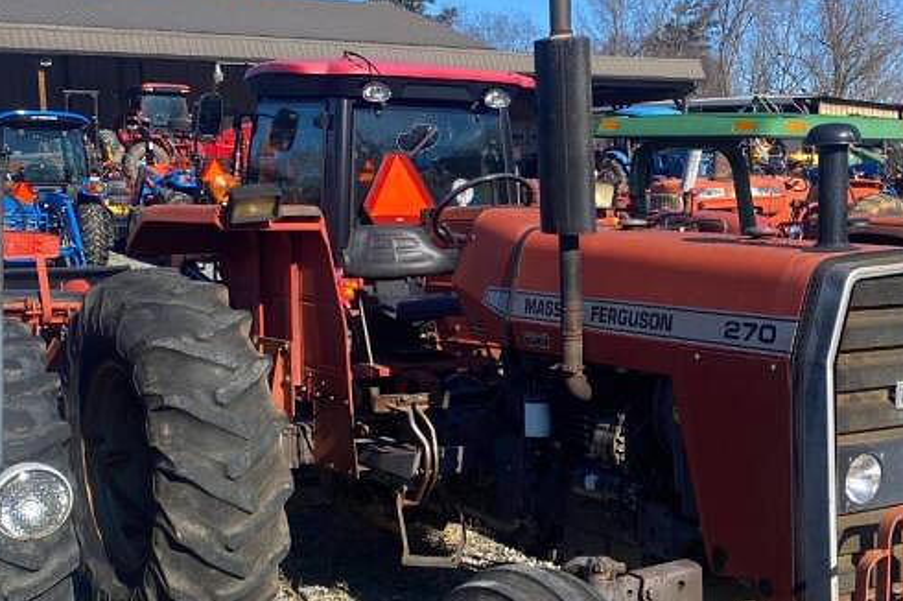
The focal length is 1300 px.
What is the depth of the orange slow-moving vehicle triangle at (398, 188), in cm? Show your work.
Edges: (396, 152), (396, 224)
Physical span ≈ 28.4 cm
Apparent span = 224 − 152 = 72 px
Distance = focal length × physical span ÷ apparent span = 1300 × 28.4 ÷ 72 = 512.8 cm
